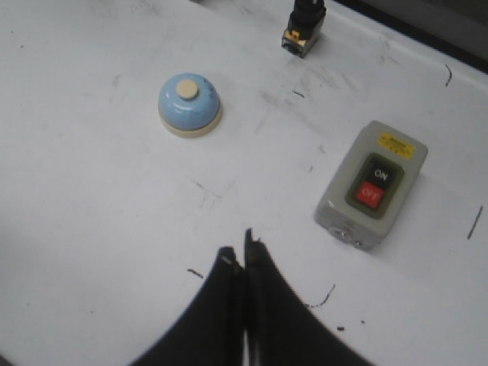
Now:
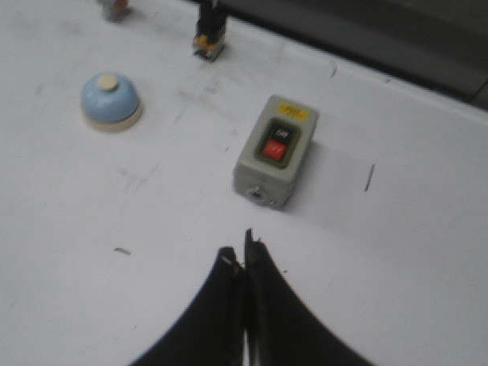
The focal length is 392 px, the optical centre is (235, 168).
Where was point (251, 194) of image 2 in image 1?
[335, 231]
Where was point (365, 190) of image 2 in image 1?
[468, 238]
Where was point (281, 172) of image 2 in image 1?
[374, 223]
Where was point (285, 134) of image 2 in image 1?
[385, 176]
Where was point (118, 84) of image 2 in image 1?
[198, 93]
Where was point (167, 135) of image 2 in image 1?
[246, 148]
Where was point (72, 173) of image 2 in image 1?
[146, 184]
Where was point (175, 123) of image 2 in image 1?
[256, 134]
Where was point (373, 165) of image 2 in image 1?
[481, 207]
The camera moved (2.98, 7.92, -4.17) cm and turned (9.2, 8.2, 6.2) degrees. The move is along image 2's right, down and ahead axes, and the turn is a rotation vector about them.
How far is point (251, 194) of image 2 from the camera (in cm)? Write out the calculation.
In image 1: (335, 231)
Lens distortion: small
With the camera's turn undone = (335, 231) rotated by (-9.2, -8.2, -6.2) degrees = (289, 287)
Parallax in y = 287 − 194 = 93 px
Pixels from centre = 287 − 168 = 119 px
Depth = (focal length × move down − pixels from centre × move ahead) ÷ parallax = (392 × 7.92 − 119 × (-4.17)) ÷ 93 = (3104.64 − (-496.23)) ÷ 93 = 3600.87 ÷ 93 = 38.7 cm
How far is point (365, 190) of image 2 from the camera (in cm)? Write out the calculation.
In image 1: (468, 238)
Lens distortion: small
With the camera's turn undone = (468, 238) rotated by (-9.2, -8.2, -6.2) degrees = (413, 276)
Parallax in y = 276 − 190 = 86 px
Pixels from centre = 276 − 168 = 108 px
Depth = (focal length × move down − pixels from centre × move ahead) ÷ parallax = (392 × 7.92 − 108 × (-4.17)) ÷ 86 = (3104.64 − (-450.36)) ÷ 86 = 3555 ÷ 86 = 41.3 cm
